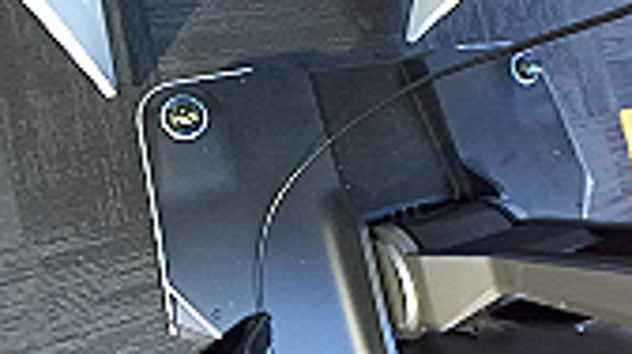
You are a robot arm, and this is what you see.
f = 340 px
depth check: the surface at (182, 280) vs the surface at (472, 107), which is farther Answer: surface at (472, 107)
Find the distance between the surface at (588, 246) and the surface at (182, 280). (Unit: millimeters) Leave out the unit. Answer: 386
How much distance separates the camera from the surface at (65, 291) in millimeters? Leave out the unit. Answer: 591
